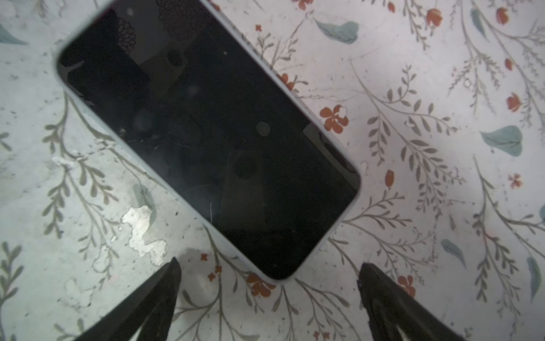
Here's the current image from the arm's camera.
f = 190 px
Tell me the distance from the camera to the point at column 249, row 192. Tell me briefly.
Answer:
It's roughly 0.097 m from the lens.
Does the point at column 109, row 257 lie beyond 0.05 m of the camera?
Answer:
Yep.
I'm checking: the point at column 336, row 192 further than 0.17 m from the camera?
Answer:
Nope.
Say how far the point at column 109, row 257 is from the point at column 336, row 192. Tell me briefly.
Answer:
I get 0.120 m.
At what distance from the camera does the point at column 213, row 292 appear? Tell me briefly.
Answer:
Around 0.101 m.
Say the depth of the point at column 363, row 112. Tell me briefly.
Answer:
Approximately 0.115 m.
